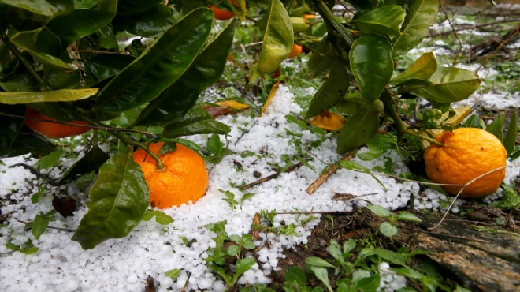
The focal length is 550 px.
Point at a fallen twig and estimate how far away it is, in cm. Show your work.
Position in the image: (326, 175)
Opposite edges: (307, 192), (351, 151)
Span in the image = sqrt((351 - 307)**2 + (192 - 151)**2) = 60 px
Real span ~ 5.6 cm
Depth = focal length * real span / span in the image = 550 * 5.6 / 60 = 51.3 cm
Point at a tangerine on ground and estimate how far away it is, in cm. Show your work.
Position in the image: (466, 162)
Opposite edges: (424, 157), (505, 165)
Span in the image = sqrt((505 - 424)**2 + (165 - 157)**2) = 81 px
Real span ~ 7.0 cm
Depth = focal length * real span / span in the image = 550 * 7.0 / 81 = 47.5 cm
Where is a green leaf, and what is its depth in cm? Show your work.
Position in the image: (157, 65)
Opposite edges: (95, 110), (212, 16)
Span in the image = sqrt((212 - 95)**2 + (110 - 16)**2) = 150 px
Real span ~ 10.6 cm
Depth = focal length * real span / span in the image = 550 * 10.6 / 150 = 38.9 cm
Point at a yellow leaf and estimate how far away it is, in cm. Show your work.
Position in the image: (269, 98)
Opposite edges: (258, 117), (278, 81)
Span in the image = sqrt((278 - 258)**2 + (117 - 81)**2) = 41 px
Real span ~ 5.1 cm
Depth = focal length * real span / span in the image = 550 * 5.1 / 41 = 68.4 cm
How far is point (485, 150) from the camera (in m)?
0.467
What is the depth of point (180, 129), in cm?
46.2
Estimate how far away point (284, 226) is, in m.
0.464
